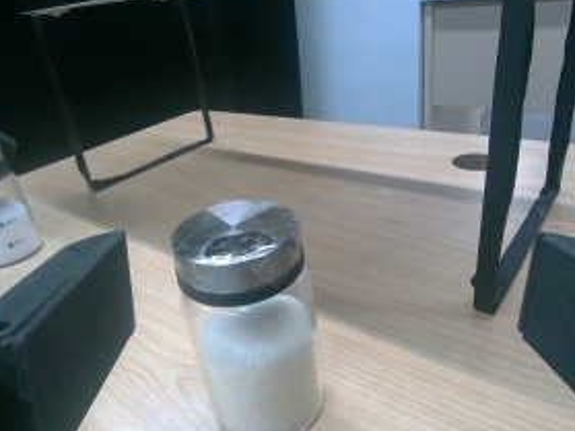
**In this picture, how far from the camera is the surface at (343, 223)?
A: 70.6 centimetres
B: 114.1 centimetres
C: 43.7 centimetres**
C: 43.7 centimetres

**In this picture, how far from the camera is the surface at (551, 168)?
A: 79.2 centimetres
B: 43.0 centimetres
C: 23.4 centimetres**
B: 43.0 centimetres

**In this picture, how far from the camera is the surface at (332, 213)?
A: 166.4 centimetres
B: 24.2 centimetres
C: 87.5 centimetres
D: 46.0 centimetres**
D: 46.0 centimetres

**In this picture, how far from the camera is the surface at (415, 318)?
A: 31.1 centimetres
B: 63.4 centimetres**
A: 31.1 centimetres

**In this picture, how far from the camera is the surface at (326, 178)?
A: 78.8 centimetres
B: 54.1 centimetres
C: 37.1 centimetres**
B: 54.1 centimetres

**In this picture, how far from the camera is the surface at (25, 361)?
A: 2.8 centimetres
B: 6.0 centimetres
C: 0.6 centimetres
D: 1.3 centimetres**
B: 6.0 centimetres

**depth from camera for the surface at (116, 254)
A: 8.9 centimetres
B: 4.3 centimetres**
A: 8.9 centimetres

